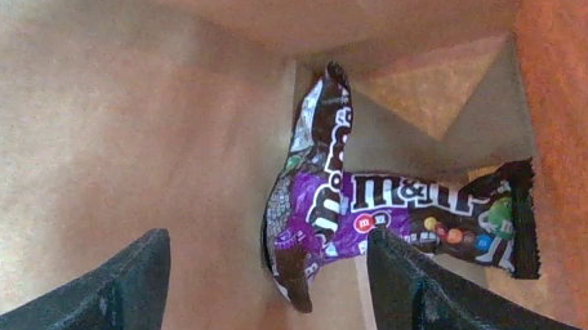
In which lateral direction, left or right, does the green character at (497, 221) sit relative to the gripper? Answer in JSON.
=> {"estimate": "right"}
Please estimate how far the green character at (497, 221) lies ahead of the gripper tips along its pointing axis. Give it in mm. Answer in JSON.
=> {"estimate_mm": 62}
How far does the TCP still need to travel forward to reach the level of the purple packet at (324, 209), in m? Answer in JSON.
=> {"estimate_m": 0.062}
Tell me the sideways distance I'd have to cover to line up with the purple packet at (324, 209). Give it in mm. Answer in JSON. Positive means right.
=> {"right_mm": 27}
